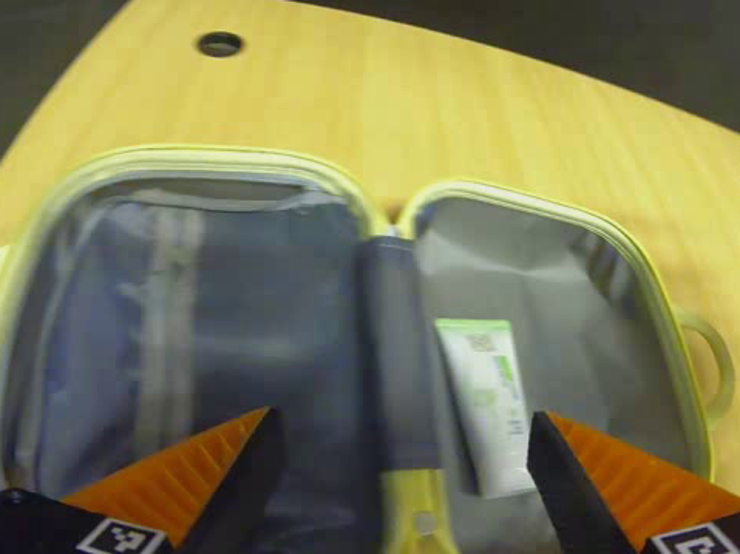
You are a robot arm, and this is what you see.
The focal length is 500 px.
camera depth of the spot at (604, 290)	37 cm
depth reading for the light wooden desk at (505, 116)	53 cm
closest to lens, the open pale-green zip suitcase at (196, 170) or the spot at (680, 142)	The open pale-green zip suitcase at (196, 170)
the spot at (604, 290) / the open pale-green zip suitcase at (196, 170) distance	33 cm
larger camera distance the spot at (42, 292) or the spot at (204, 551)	The spot at (42, 292)
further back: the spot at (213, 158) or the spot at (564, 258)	The spot at (564, 258)
